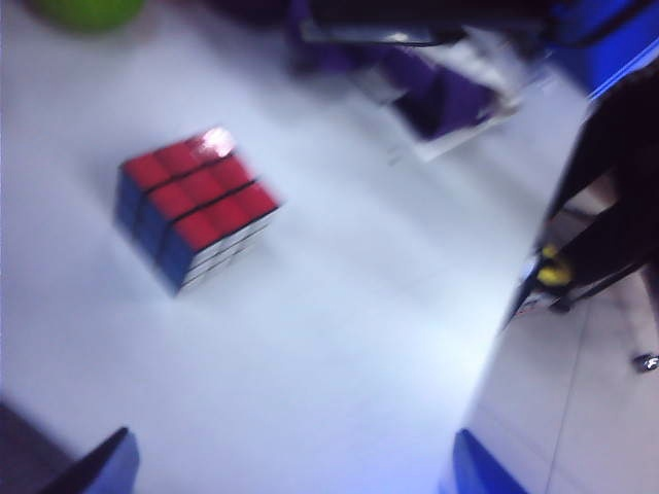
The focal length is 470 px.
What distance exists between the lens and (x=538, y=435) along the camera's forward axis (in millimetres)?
1237

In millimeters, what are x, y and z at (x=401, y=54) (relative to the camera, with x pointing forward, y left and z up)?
(379, -51, 157)

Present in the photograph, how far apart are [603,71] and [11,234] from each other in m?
0.656

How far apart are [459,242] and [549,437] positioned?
1.107 metres

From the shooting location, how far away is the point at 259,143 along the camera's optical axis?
339 mm

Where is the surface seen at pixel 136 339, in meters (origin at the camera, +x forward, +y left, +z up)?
(0.241, 0.104, -0.047)

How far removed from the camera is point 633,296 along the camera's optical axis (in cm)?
174.2

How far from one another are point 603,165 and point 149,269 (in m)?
1.057

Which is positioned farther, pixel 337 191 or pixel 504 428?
pixel 504 428

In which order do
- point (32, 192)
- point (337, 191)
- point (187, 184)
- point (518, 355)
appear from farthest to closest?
point (518, 355) > point (337, 191) > point (32, 192) > point (187, 184)

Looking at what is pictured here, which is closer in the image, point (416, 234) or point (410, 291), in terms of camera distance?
point (410, 291)

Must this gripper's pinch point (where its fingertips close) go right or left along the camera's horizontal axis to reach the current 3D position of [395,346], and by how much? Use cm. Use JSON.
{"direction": "right", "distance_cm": 4.8}

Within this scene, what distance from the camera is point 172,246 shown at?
0.230m

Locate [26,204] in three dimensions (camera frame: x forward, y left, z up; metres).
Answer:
(0.248, 0.165, 0.023)

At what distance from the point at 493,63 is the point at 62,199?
0.394m

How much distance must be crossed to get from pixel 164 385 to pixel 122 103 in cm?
18.3

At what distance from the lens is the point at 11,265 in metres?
0.232

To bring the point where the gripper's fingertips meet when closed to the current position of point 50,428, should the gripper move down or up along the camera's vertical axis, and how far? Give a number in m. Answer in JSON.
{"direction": "down", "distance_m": 0.042}

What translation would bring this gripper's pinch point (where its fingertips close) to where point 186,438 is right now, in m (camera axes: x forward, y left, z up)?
(0.136, 0.065, -0.056)

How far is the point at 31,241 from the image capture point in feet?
0.790

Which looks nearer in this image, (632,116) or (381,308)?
(381,308)

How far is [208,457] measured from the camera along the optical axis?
0.231 meters

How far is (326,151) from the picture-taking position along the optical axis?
0.366 metres

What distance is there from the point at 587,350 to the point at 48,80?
1597mm

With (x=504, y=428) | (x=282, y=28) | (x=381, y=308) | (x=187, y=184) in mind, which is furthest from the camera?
(x=504, y=428)

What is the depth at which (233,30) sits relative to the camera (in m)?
0.383

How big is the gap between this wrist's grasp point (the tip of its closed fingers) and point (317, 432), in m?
0.178
